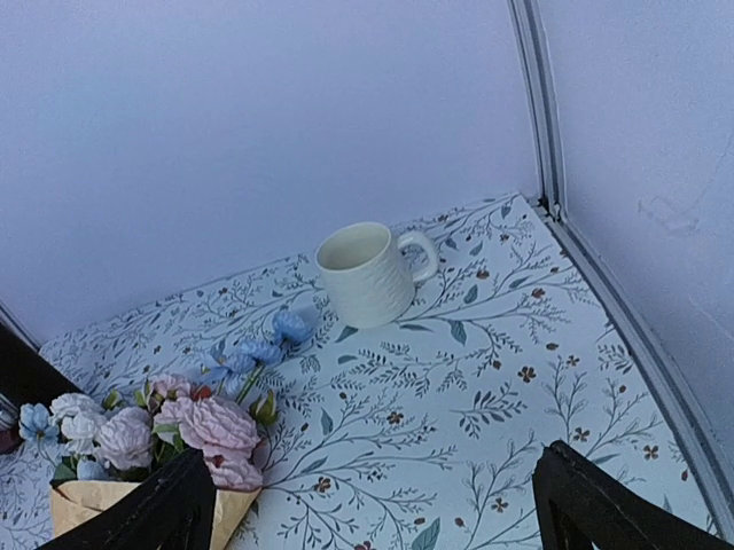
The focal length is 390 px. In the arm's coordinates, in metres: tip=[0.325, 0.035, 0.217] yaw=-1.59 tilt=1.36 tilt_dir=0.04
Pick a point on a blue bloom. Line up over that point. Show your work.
Blue bloom: at (289, 325)
Going straight down, the gripper lands: below the picture
Offset right in the picture ~ -0.153 m
Offset up in the picture ~ 0.268 m
Picture right, in the arm's axes = (cos(yaw), sin(yaw)) = (cos(-1.59), sin(-1.59)) = (-0.019, -1.000)
Picture up, in the arm's axes = (-sin(yaw), cos(yaw)) = (1.000, -0.019)
Move = offset right * picture right + offset up * picture up = -0.153 * (-0.019, -1.000) + 0.268 * (1.000, -0.019) = (0.271, 0.148) m
New position = tip + move = (0.325, 0.035) + (0.271, 0.148) = (0.596, 0.183) m
Distance to move = sqrt(0.271**2 + 0.148**2) = 0.309 m
Lined up already (within 0.02 m)? 0.309 >= 0.02, so no
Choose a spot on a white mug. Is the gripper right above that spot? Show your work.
White mug: at (368, 277)
Going straight down, the gripper lands: below the picture
Offset right in the picture ~ -0.046 m
Offset up in the picture ~ 0.271 m
Picture right, in the arm's axes = (cos(yaw), sin(yaw)) = (cos(-1.59), sin(-1.59)) = (-0.019, -1.000)
Picture up, in the arm's axes = (-sin(yaw), cos(yaw)) = (1.000, -0.019)
Move = offset right * picture right + offset up * picture up = -0.046 * (-0.019, -1.000) + 0.271 * (1.000, -0.019) = (0.272, 0.041) m
New position = tip + move = (0.325, 0.035) + (0.272, 0.041) = (0.597, 0.076) m
Distance to move = sqrt(0.272**2 + 0.041**2) = 0.275 m
Lined up (within 0.02 m)? 0.275 >= 0.02, so no
